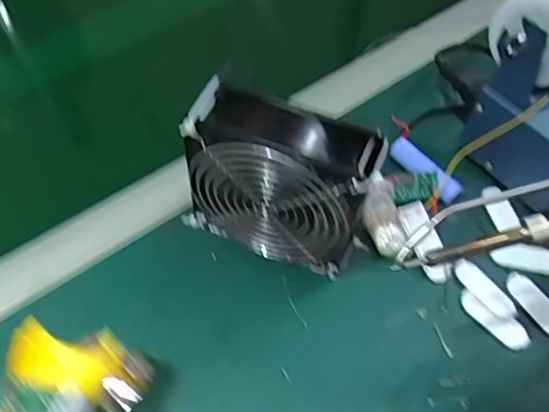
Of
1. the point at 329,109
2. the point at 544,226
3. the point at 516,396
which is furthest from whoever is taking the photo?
the point at 329,109

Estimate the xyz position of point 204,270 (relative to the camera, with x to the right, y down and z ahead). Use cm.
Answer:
(-5.3, 4.9, 41.1)

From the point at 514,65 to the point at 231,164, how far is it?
21.6 centimetres

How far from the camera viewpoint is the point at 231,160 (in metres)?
0.348

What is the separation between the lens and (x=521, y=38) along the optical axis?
0.387 metres

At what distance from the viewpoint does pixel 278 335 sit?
383 millimetres

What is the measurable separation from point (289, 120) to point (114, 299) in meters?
0.185

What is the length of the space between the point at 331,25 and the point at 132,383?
1117 millimetres

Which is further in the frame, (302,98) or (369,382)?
(302,98)

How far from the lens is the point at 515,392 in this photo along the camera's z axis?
36.6 centimetres

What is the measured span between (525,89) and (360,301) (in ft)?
0.640

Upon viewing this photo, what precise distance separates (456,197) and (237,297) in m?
0.193

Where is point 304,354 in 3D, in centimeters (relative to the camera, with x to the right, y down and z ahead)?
(2.1, 10.3, 37.4)

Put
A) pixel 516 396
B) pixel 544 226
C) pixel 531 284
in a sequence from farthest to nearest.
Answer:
pixel 531 284 → pixel 516 396 → pixel 544 226

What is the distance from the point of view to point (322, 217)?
1.154ft

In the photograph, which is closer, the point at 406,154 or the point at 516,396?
the point at 516,396

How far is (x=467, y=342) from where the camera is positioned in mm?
383

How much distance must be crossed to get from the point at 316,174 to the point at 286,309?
0.116 m

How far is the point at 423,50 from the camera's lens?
0.498 metres

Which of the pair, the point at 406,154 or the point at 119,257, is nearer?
the point at 119,257

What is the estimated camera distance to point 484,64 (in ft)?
1.416

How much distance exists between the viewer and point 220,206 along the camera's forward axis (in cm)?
39.1

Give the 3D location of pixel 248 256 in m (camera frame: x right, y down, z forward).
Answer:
(-0.020, 0.039, 0.417)
